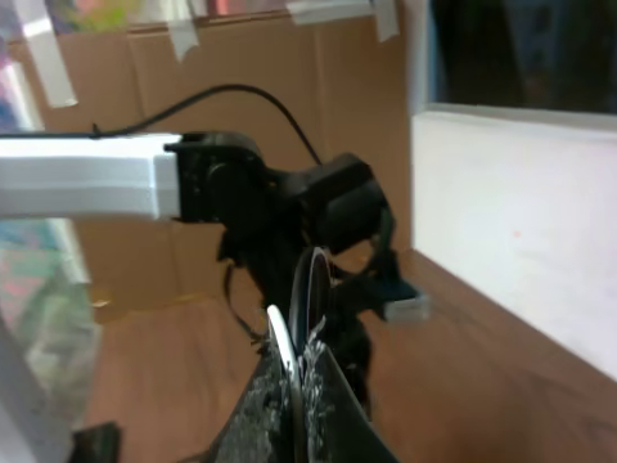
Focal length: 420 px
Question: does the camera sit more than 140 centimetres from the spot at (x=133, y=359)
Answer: No.

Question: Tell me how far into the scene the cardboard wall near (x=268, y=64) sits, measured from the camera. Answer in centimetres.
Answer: Approx. 88.1 centimetres.

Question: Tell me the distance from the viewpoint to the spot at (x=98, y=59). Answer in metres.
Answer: Approx. 0.777 metres.

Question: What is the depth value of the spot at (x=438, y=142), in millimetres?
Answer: Approx. 954 millimetres.

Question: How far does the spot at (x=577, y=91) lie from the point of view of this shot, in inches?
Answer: Approx. 26.2 inches.

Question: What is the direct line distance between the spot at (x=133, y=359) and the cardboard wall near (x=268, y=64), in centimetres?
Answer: Approx. 66.4 centimetres.

